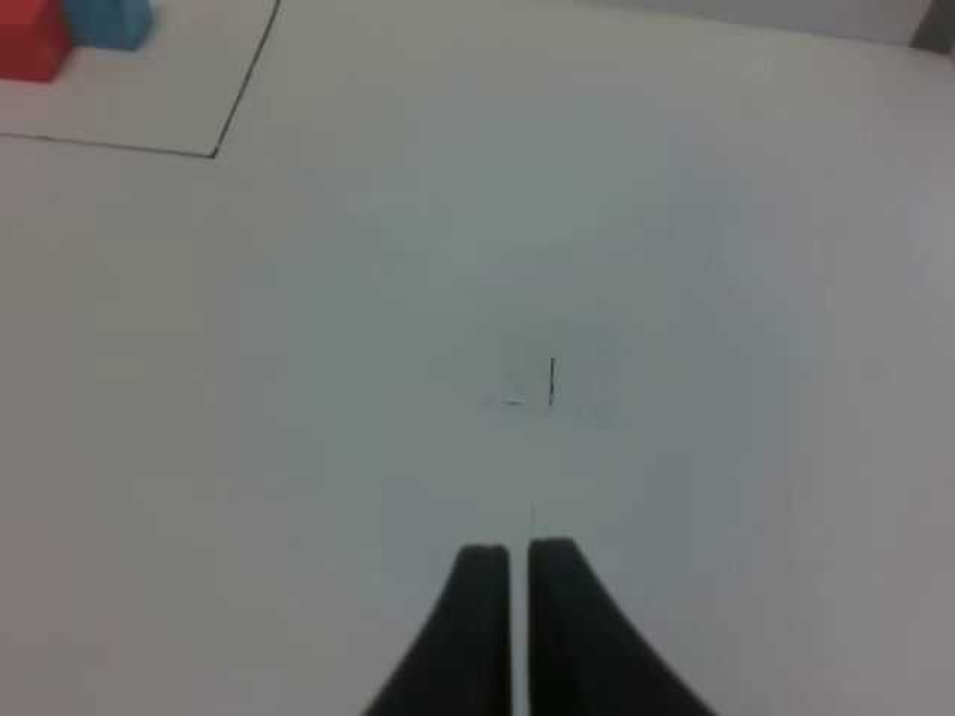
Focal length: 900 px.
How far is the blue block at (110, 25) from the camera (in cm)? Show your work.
Physical size ≈ 4.7 cm
Opposite edges: (69, 25), (149, 25)
Apparent size = 149 - 69 = 80 px
Depth = focal length * physical size / apparent size = 900 * 4.7 / 80 = 52.9 cm
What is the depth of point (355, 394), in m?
0.421
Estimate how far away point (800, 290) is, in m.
0.483
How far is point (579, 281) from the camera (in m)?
0.477
